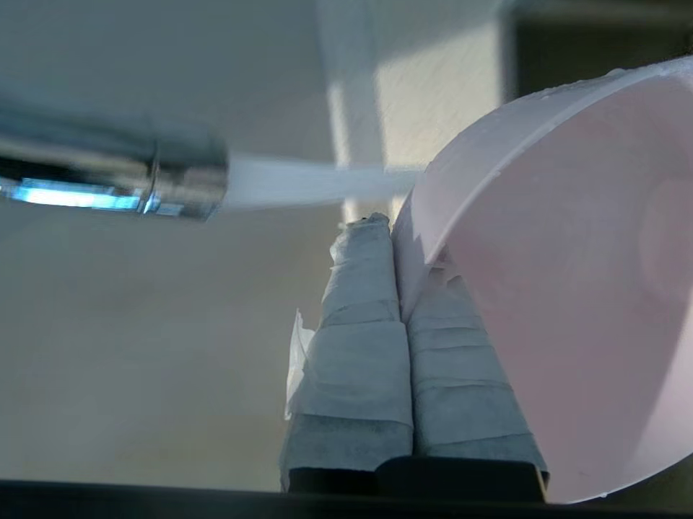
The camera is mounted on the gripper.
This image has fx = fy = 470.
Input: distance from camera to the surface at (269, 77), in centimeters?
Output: 42.0 cm.
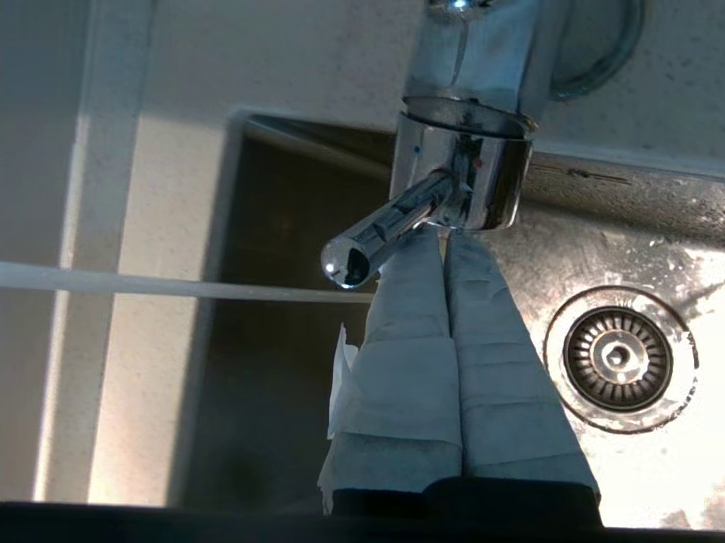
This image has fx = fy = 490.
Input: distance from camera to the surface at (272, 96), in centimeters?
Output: 32.4 cm.
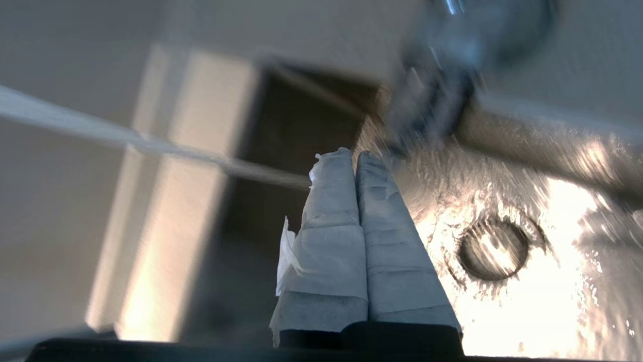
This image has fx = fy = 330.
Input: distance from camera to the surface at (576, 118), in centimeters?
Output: 18.0 cm.
